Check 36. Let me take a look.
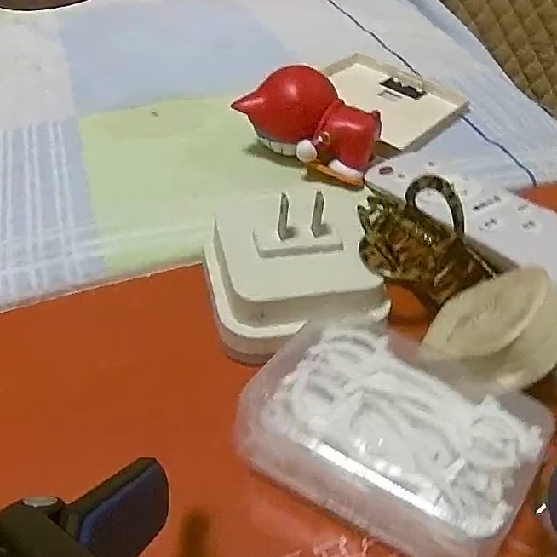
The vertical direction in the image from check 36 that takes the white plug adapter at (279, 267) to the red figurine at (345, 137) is up.
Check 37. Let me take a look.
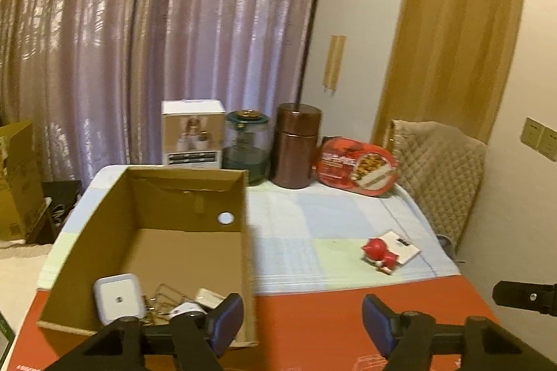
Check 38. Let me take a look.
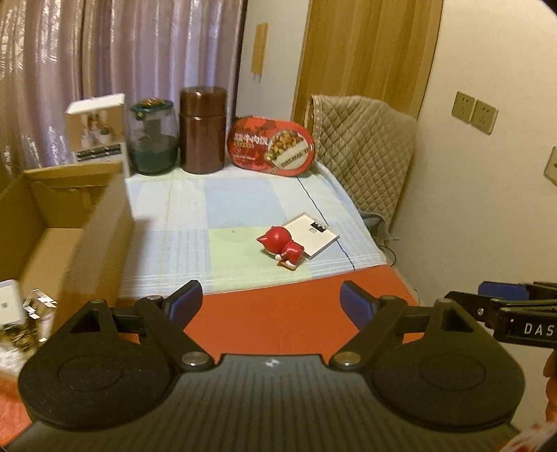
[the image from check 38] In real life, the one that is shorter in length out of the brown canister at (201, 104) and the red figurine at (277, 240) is the red figurine.
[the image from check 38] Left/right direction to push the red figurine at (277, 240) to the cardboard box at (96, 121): left.
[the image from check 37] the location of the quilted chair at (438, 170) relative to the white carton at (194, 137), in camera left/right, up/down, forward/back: 26 in to the right, 0 in down and 12 in forward
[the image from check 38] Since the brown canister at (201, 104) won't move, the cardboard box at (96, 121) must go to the right in the image to meet it.
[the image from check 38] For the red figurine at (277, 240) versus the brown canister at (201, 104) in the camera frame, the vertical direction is down.
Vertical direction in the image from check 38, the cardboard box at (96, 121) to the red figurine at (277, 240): down.
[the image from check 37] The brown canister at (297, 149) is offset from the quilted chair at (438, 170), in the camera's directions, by 18 in to the left, 0 in up and 8 in back.
